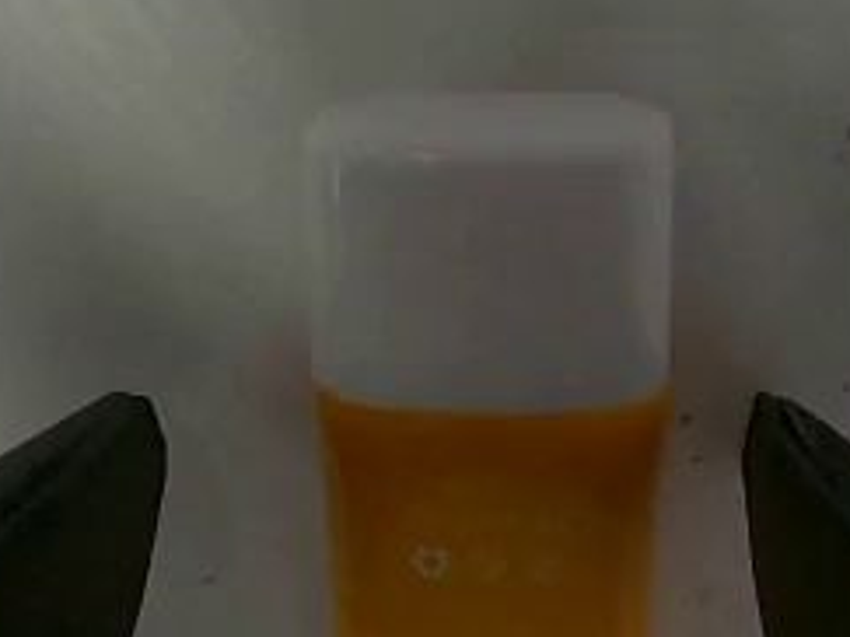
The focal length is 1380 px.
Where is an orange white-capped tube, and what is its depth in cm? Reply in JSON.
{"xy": [487, 225], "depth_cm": 12.5}
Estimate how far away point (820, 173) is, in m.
0.137
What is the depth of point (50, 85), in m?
0.142
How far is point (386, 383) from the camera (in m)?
0.132
